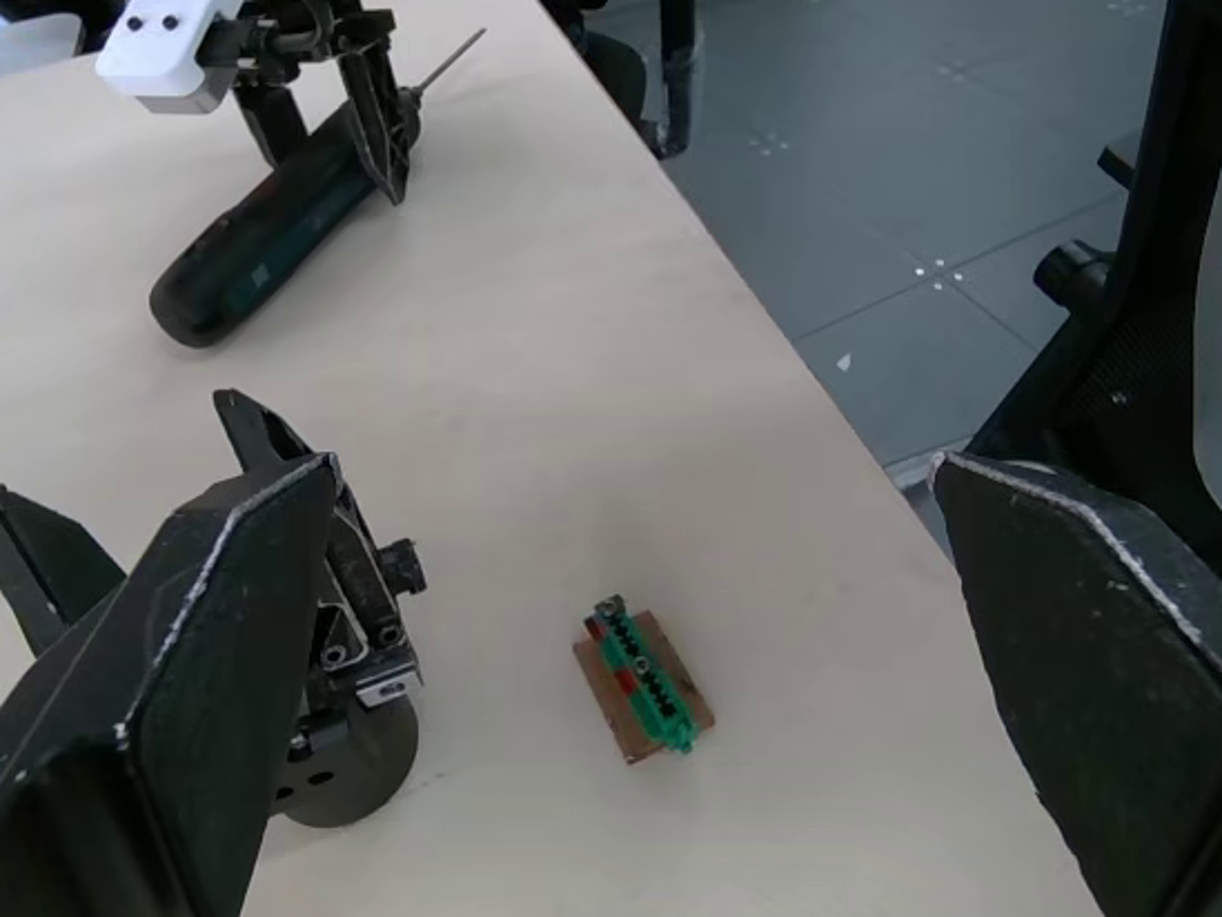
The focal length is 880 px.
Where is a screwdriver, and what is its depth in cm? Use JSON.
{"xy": [241, 261], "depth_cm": 37.5}
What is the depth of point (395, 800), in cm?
24.8
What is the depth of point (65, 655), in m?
0.062
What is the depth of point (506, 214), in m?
0.418
